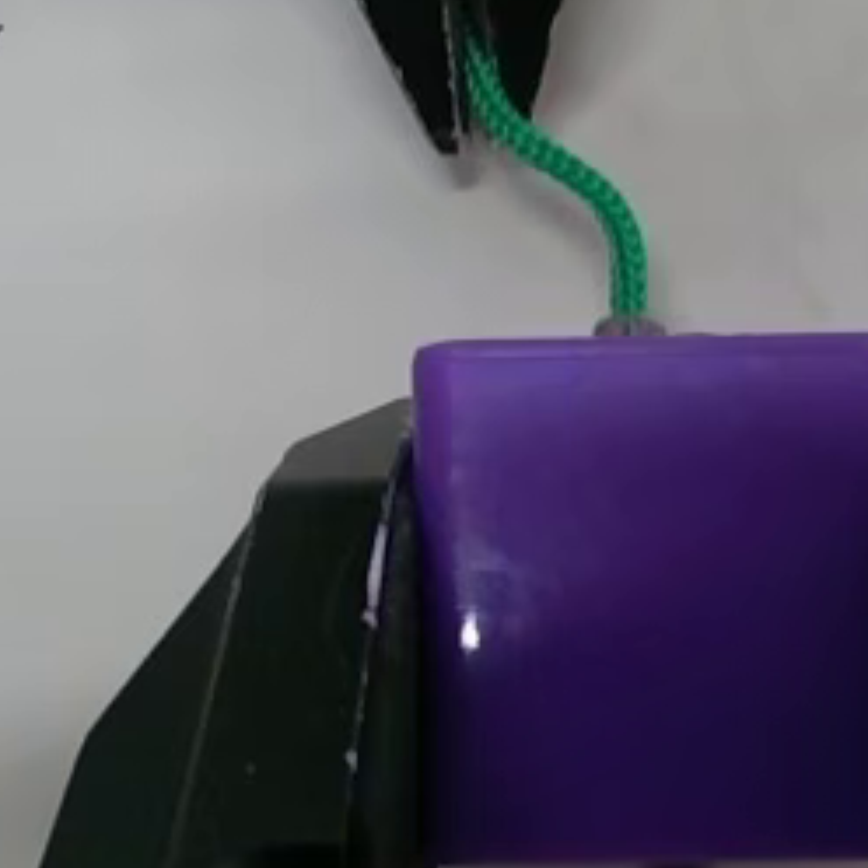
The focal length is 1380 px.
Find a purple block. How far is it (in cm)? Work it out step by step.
Pixel: (666, 593)
Endpoints: (663, 337), (678, 861)
Apparent size = √((678 - 663)² + (861 - 337)²) = 524 px
True size ≈ 3.0 cm
Depth = focal length × true size / apparent size = 1380 × 3.0 / 524 = 7.9 cm
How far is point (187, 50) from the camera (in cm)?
11.7
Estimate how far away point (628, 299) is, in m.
0.106
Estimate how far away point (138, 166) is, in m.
0.115
